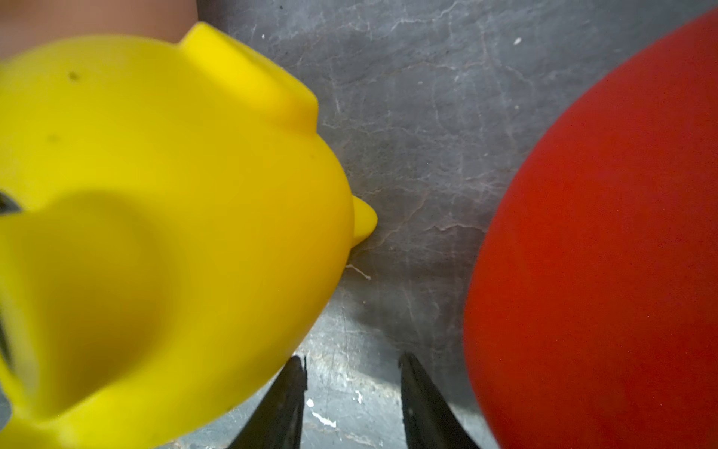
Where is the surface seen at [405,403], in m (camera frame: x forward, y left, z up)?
(0.089, -0.019, -0.060)

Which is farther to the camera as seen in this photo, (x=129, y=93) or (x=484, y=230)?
(x=484, y=230)

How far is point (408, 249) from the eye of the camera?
4.78 inches

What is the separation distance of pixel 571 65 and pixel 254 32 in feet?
0.546

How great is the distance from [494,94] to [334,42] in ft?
0.286

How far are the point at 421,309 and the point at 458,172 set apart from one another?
6.2cm

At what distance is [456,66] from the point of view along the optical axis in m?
0.119

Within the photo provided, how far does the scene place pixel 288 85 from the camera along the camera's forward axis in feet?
0.212

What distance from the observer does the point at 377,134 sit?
129mm

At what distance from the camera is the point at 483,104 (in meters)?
0.115

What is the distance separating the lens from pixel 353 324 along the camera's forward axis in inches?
5.01

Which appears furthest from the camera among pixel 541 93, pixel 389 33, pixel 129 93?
pixel 389 33

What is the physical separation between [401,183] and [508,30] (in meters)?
0.079

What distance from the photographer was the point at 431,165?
120mm

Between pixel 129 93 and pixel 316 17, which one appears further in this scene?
pixel 316 17

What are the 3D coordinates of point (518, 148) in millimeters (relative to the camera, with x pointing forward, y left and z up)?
(110, -74, 31)

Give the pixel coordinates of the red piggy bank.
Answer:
[602,253]

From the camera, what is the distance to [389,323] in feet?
0.401
